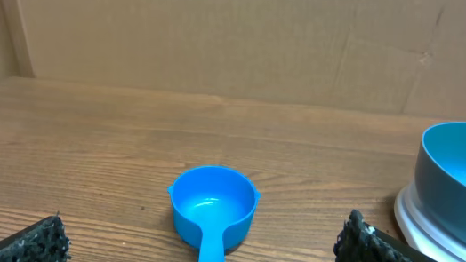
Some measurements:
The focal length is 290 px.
Operator: Would turning the camera right swing it toward or away from the blue bowl at pixel (453, 164)?
Robot: Toward
Operator: With the camera held level facing north, which way from centre lies the blue bowl at pixel (453, 164), east or west?
Robot: East
